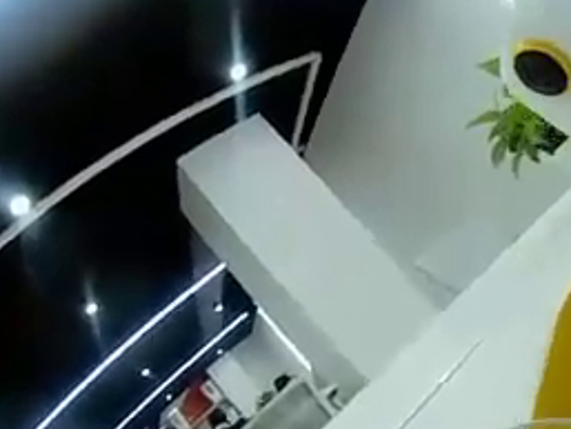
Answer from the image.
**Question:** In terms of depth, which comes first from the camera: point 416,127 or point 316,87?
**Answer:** Point 416,127.

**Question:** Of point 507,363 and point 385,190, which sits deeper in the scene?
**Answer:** Point 385,190.

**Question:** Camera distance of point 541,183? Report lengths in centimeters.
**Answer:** Around 254 centimetres.

